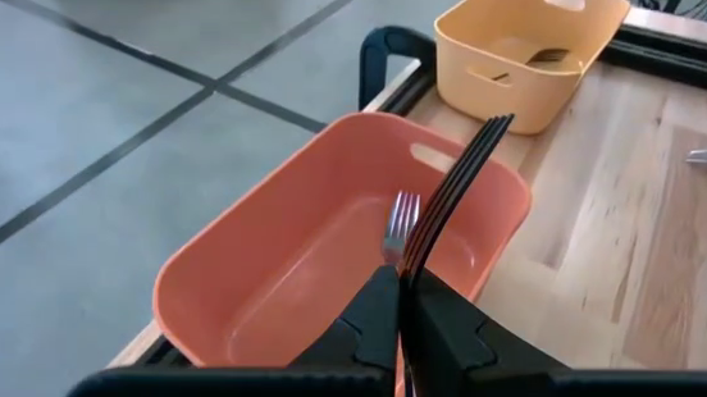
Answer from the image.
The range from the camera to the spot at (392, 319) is 7.2 cm.
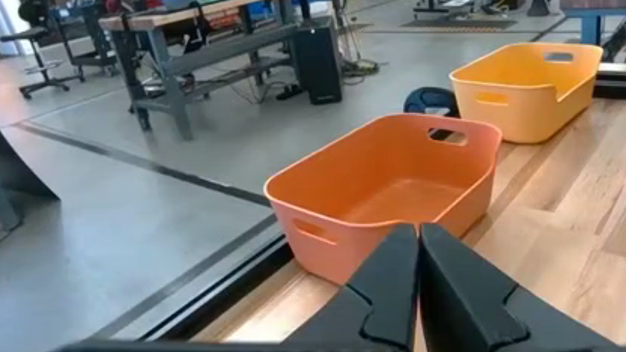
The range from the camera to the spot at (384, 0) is 588.6 cm.
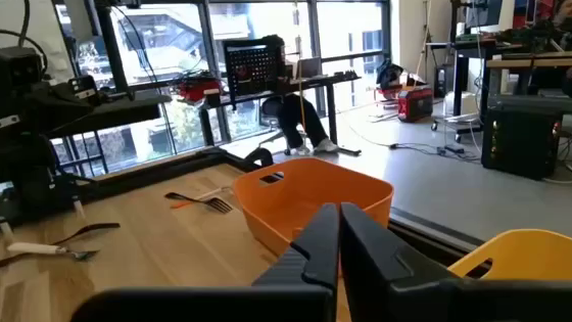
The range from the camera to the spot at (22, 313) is 38.8 cm.
